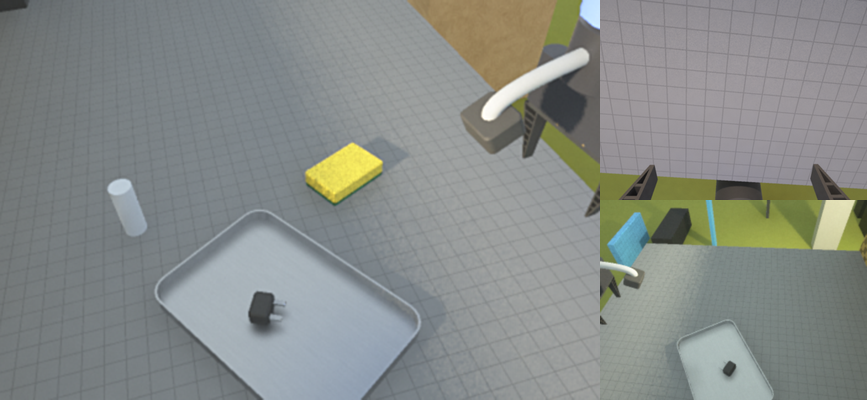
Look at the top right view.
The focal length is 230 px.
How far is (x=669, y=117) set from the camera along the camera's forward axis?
33.0 cm

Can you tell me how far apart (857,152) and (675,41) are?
323mm

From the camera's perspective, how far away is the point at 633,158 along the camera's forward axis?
36.5 cm

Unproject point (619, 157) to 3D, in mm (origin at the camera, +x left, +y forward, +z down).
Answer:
(181, 363, 91)

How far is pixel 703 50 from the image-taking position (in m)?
0.285

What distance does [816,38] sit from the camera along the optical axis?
280 mm

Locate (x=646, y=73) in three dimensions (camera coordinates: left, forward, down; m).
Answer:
(0.113, 0.299, -0.035)

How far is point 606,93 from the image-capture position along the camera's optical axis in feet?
1.023

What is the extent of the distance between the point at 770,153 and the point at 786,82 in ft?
0.406

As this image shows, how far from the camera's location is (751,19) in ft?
0.881

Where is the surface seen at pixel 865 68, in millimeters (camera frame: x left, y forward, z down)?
(-173, 298, -41)

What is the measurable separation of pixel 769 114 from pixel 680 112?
127mm

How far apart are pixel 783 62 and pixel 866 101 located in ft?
0.446

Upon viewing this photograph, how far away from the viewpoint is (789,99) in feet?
1.044

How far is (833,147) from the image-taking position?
0.358 metres

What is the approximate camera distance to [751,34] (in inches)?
10.90
